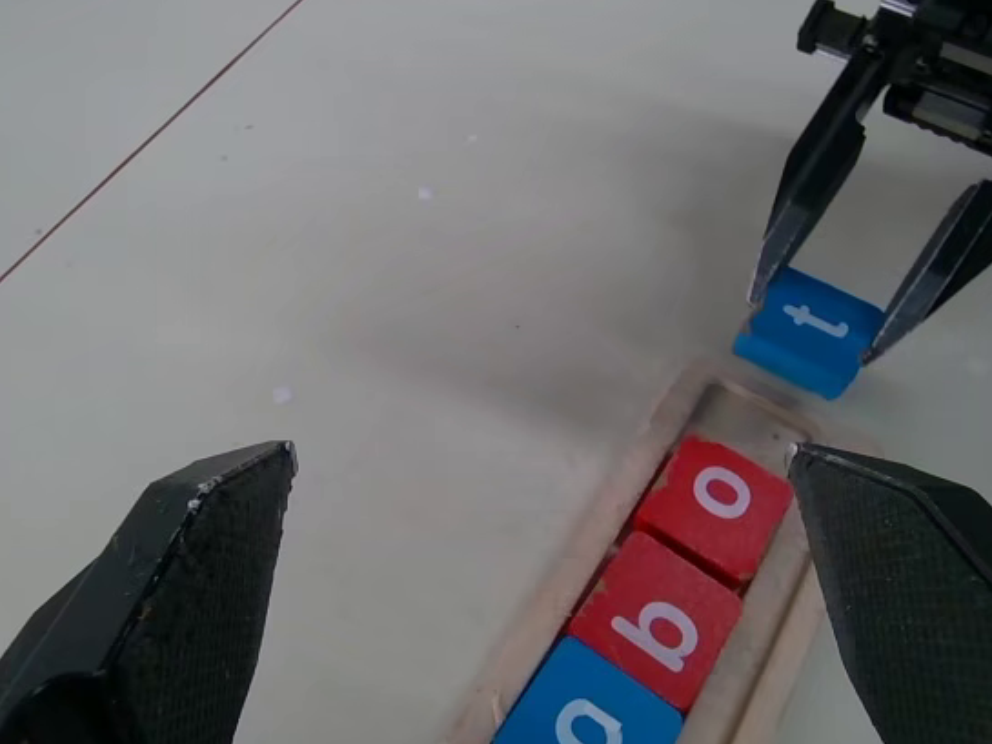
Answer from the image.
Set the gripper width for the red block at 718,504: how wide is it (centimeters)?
3.1 centimeters wide.
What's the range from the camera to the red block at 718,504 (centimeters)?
It's 17.8 centimeters away.
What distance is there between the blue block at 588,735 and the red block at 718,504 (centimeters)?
Roughly 6.5 centimeters.
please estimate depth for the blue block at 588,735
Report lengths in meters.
The camera is 0.150 meters from the blue block at 588,735.
